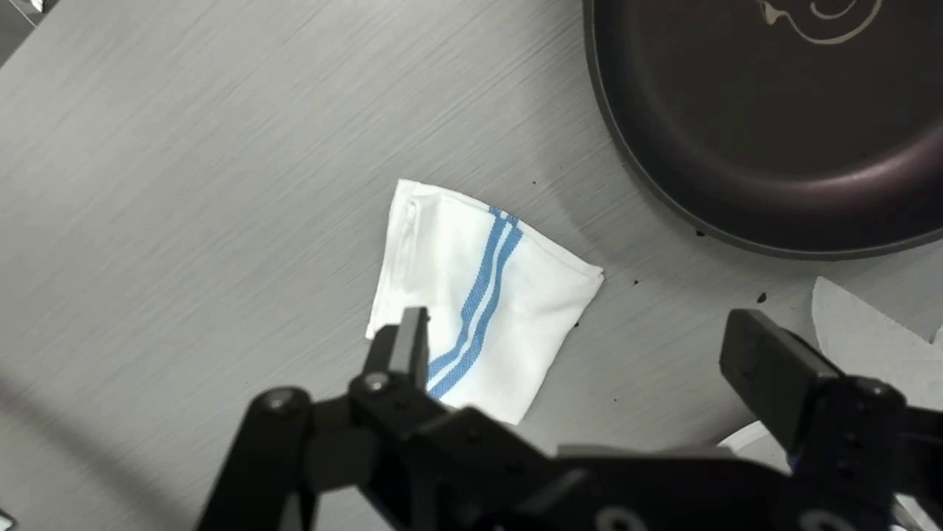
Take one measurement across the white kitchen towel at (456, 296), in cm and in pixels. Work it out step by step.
Actual span ≈ 15.3 cm
Edge pixels: (384, 253), (555, 354)
Span in the image = √((555 − 384)² + (354 − 253)²) = 199 px
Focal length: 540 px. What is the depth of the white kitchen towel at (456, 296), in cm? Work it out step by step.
Depth = focal length × actual span ÷ span in the image = 540 × 15.3 ÷ 199 = 41.5 cm
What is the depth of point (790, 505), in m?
0.078
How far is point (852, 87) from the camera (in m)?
0.350
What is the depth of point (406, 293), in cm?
40.7
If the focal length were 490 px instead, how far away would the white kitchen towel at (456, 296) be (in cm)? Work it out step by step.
Depth = focal length × actual span ÷ span in the image = 490 × 15.3 ÷ 199 = 37.7 cm
